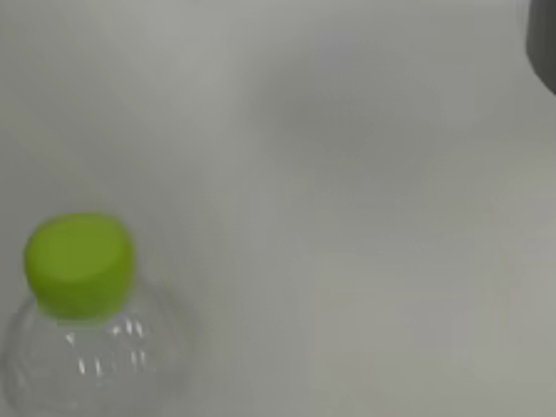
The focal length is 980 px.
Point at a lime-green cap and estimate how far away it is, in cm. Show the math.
Position in the image: (70, 269)
Edge pixels: (26, 266), (135, 266)
Size in pixels = 135 - 26 = 109 px
True size ~ 3.0 cm
Depth = focal length * true size / size in pixels = 980 * 3.0 / 109 = 27.0 cm
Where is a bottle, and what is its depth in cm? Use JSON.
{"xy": [100, 373], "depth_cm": 28.0}
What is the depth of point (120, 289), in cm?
27.2
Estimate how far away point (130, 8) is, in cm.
68.0
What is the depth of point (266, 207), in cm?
55.5
